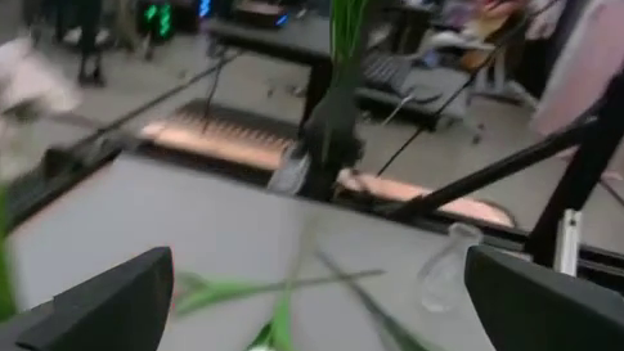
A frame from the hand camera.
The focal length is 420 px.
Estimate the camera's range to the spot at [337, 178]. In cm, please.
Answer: 71.1 centimetres
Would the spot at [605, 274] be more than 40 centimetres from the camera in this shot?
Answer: yes
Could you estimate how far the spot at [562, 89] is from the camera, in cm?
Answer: 426.7 centimetres
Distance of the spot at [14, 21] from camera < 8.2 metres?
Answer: yes
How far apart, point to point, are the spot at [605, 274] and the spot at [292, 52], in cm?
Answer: 96.1 centimetres
